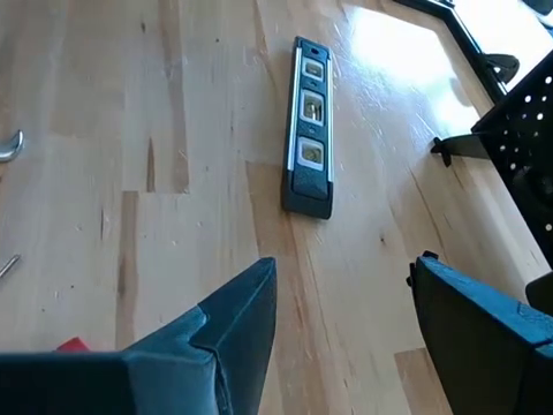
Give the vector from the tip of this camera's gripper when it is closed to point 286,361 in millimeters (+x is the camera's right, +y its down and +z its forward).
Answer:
(-15, 76, 121)

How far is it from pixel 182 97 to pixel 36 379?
30.0cm

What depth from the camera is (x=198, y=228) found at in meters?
0.26

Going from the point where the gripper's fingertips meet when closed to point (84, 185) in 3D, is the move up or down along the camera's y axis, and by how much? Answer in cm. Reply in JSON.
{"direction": "up", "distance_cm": 3.3}

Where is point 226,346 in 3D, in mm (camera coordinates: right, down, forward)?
(-8, 23, 64)

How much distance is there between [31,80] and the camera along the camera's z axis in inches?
10.75

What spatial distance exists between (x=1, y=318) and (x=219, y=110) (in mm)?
205

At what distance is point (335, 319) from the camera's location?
0.25m

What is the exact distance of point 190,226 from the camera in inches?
10.05

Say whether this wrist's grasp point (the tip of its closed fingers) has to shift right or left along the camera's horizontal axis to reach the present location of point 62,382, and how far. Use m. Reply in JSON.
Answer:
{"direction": "left", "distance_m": 0.041}

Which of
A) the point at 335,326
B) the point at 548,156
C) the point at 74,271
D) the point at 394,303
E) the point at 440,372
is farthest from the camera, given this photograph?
the point at 548,156

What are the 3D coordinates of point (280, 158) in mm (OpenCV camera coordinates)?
(4, -41, 315)

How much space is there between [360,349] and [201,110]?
8.74 inches

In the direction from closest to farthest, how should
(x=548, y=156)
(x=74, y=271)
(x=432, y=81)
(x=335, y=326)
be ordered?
(x=74, y=271) < (x=335, y=326) < (x=548, y=156) < (x=432, y=81)

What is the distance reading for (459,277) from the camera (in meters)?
0.08

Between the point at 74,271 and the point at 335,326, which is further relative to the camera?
the point at 335,326

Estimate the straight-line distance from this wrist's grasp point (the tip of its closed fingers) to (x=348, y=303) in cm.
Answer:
16.8

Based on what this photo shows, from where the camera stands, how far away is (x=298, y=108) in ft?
1.10

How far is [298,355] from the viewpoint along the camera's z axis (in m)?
0.23

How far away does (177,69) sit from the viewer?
32.8 centimetres

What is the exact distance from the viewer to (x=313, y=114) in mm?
340

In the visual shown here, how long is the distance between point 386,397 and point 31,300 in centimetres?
21.4

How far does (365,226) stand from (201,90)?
181mm

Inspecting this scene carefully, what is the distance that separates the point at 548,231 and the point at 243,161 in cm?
30.4

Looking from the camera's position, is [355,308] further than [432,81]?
No

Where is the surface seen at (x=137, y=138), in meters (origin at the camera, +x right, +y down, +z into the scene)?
(-0.098, -0.049, 0.277)

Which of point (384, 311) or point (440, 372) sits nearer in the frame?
point (440, 372)
